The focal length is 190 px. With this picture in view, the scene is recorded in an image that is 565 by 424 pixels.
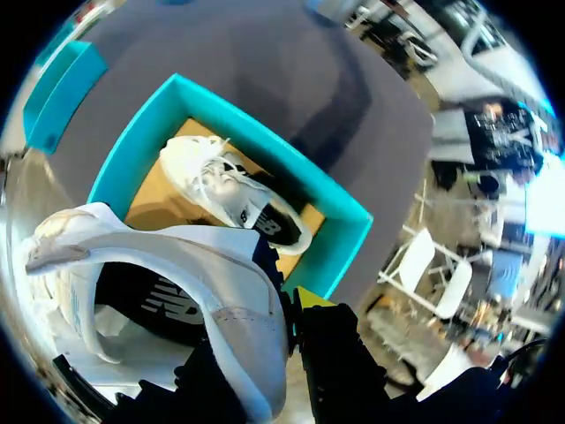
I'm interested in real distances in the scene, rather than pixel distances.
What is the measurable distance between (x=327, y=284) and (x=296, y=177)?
0.172 m

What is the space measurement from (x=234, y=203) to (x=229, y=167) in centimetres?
6.2

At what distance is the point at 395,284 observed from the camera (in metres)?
1.026

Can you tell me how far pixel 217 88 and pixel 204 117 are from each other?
11.8 cm

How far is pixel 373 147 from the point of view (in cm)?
42.3

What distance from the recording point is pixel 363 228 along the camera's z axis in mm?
263

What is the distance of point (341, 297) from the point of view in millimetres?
423

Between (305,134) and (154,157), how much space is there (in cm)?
31.3

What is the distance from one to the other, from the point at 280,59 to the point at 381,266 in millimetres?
611

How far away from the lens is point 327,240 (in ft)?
1.096

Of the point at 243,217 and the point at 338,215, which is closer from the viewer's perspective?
the point at 243,217

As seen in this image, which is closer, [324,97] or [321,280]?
[321,280]

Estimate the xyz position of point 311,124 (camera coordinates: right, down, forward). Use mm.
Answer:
(67, -205, 376)

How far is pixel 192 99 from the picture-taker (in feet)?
0.722

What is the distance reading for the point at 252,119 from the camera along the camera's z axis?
20.8cm

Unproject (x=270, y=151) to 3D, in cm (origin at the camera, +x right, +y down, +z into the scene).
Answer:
(-1.5, -9.3, 25.8)

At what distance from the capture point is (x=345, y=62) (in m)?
0.393

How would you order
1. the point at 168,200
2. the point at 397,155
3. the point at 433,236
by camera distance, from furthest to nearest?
the point at 433,236, the point at 397,155, the point at 168,200

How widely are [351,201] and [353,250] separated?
0.070 meters

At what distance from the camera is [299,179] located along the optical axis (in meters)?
0.294

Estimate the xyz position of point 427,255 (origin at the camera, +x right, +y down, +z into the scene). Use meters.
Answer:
(1.054, 0.282, 1.017)

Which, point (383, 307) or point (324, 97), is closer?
point (324, 97)

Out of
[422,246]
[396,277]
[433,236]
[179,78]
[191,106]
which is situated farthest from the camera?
[433,236]
